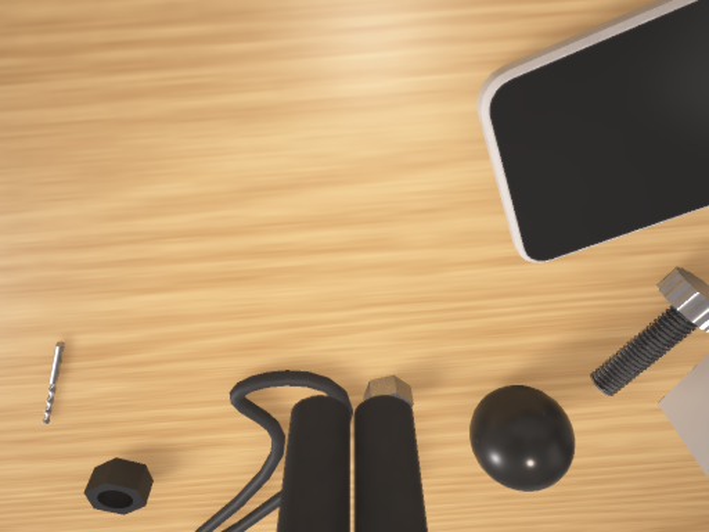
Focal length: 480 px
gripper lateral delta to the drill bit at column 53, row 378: Left 124 mm.
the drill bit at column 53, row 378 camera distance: 200 mm.
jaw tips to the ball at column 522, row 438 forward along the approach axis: 53 mm.
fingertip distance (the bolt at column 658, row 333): 143 mm.
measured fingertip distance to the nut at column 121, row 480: 190 mm.
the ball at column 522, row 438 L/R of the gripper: Right.
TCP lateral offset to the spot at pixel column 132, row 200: Left 72 mm.
